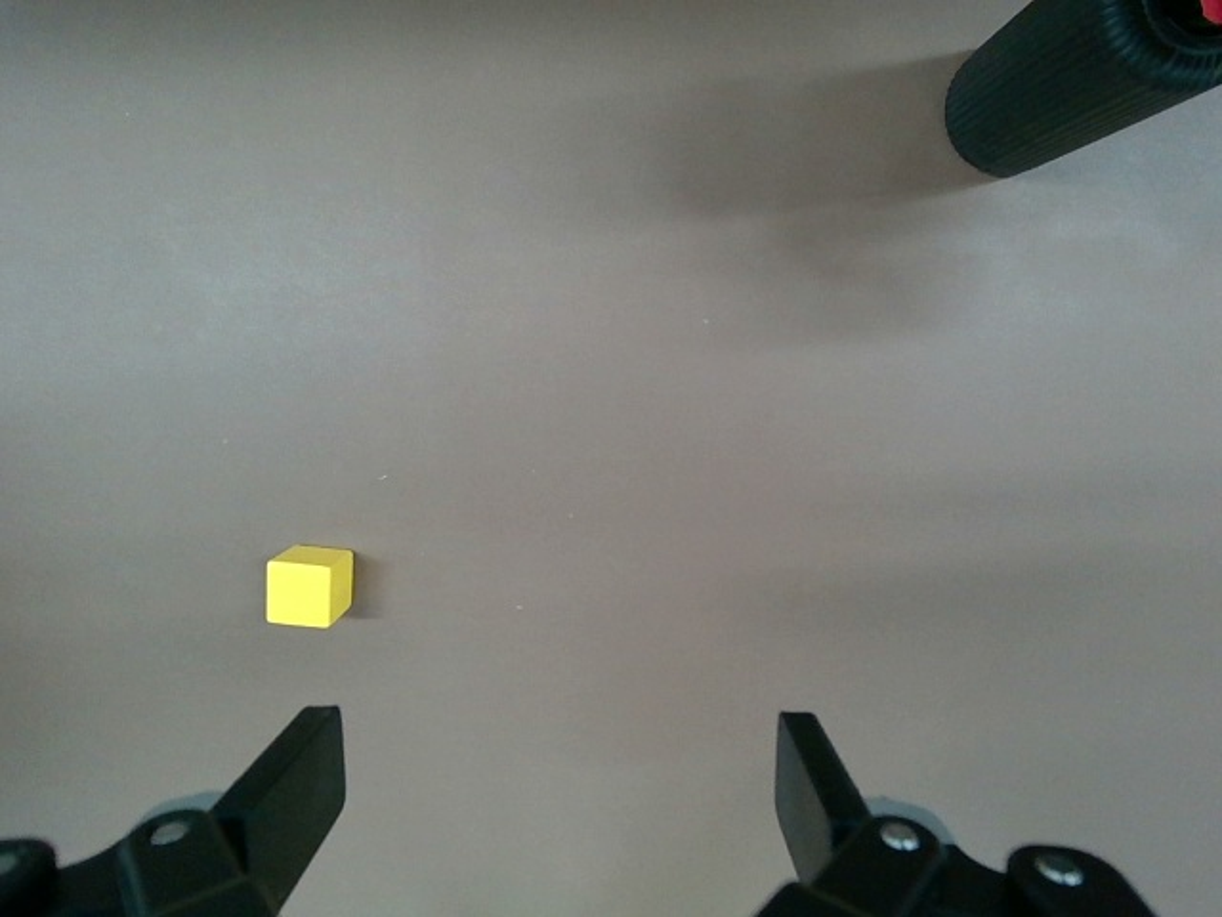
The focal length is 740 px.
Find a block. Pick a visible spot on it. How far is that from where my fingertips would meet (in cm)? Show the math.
Where the fingertips would meet: at (567, 730), depth ≈ 16.4 cm
Block: at (308, 577), depth ≈ 55.1 cm
Ahead = object depth − fingertip depth = 55.1 − 16.4 = 38.7 cm
Right of the fingertips ≈ -21.9 cm
Down from the fingertips ≈ 2.7 cm
Distance = √(ahead² + right² + down²) = √(38.7² + (-21.9)² + 2.7²) = 44.5 cm
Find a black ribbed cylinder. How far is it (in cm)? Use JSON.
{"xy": [1075, 71], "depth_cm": 38.7}
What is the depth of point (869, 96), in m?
0.545
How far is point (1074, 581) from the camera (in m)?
0.597
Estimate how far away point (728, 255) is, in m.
0.564
